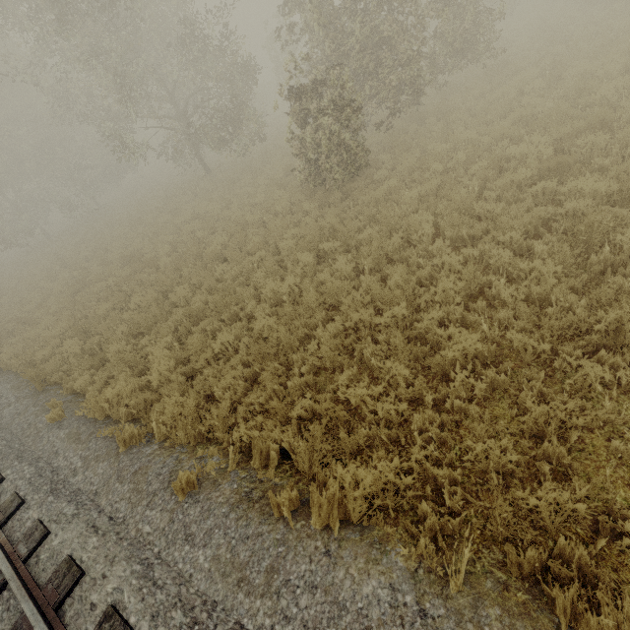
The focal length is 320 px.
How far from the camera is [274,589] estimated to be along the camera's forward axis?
3.25 m

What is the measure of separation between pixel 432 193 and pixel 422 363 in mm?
5614

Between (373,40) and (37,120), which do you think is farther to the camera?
(37,120)

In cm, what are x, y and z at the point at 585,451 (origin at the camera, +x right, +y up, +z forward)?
(302, -152, 352)

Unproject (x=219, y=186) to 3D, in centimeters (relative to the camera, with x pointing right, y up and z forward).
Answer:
(-582, 779, 1909)

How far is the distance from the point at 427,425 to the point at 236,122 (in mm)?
20001

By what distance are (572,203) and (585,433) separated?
14.3 feet

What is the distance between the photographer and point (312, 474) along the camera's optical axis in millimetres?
4418

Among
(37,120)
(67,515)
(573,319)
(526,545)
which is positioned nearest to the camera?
(526,545)

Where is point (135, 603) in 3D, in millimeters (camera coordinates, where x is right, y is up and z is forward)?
(-2016, -3242, 3535)

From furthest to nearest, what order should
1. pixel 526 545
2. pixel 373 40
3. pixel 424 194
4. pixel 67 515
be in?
pixel 373 40
pixel 424 194
pixel 67 515
pixel 526 545

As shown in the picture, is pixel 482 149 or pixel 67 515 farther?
pixel 482 149

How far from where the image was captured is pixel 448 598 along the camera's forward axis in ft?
9.11

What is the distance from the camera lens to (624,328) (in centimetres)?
382

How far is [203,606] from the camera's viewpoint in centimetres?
335

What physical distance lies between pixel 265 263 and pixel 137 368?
4.27 meters

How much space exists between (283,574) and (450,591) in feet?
5.37

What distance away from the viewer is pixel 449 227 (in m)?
6.86

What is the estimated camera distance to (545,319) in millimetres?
4102

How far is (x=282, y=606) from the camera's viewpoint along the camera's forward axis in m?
3.12

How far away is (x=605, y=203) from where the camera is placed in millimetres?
5883

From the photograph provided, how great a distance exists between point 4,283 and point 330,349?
2751cm

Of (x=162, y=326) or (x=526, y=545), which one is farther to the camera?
(x=162, y=326)
